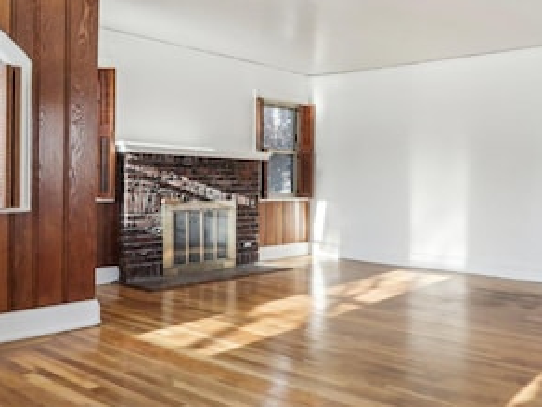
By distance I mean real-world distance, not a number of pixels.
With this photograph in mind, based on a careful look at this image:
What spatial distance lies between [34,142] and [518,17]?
4.25m

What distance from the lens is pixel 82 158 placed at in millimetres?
4878

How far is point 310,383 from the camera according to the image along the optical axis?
11.0 ft

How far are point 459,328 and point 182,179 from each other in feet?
12.7

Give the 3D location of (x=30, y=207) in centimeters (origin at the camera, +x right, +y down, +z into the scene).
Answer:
(-162, 2, 460)

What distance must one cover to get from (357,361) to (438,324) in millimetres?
1178

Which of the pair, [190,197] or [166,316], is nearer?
[166,316]

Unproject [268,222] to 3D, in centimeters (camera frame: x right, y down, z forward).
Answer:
(1, 25, 849)

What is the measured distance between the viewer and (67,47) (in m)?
4.78

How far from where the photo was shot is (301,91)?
8858 millimetres

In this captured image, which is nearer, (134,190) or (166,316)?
(166,316)

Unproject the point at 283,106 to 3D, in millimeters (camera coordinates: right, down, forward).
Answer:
(212, -1406, 8716)

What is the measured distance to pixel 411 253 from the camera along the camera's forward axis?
7.72m

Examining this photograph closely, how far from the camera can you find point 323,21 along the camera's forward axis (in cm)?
597

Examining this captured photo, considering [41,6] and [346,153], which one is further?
[346,153]

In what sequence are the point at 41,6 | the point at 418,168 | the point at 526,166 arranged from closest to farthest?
the point at 41,6 → the point at 526,166 → the point at 418,168

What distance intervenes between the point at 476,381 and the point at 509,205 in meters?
3.90

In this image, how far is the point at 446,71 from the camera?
7263mm

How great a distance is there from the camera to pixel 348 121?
27.8 feet

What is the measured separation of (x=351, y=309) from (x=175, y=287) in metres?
2.05

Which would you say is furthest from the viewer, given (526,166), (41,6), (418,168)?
(418,168)

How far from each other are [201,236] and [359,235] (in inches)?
88.7

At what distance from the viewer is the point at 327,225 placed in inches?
346
